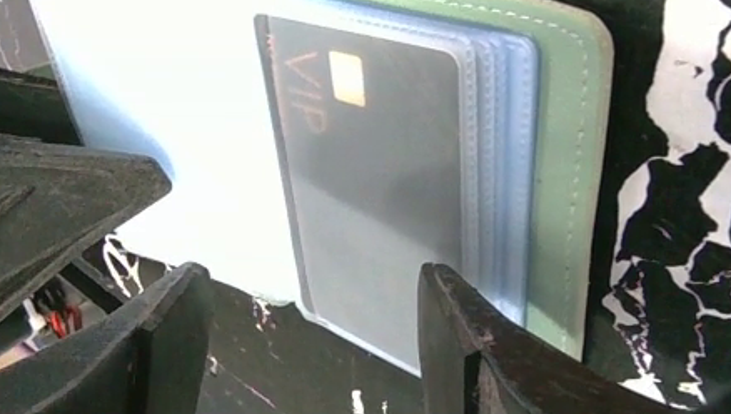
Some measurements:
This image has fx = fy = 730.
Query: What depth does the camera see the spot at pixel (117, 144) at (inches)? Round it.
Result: 8
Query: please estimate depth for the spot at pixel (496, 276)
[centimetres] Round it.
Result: 15
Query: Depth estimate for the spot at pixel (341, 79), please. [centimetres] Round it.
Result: 15
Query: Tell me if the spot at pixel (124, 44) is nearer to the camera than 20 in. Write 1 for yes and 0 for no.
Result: 1
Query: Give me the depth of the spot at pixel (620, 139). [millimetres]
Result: 128
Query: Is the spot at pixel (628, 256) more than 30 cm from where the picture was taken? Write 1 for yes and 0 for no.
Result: 0
